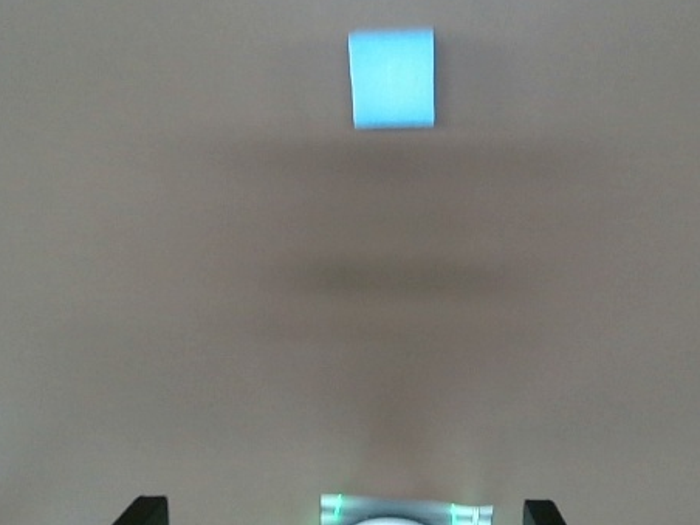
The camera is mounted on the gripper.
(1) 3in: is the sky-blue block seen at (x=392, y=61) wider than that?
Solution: No.
